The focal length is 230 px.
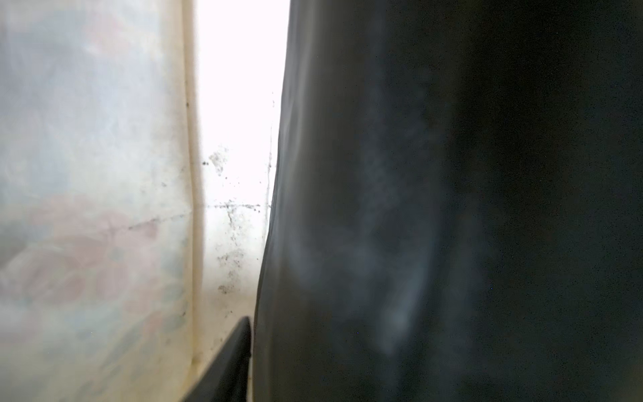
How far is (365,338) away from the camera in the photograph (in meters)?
0.077

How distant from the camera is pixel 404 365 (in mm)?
69

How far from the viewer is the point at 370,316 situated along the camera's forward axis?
7.3 cm
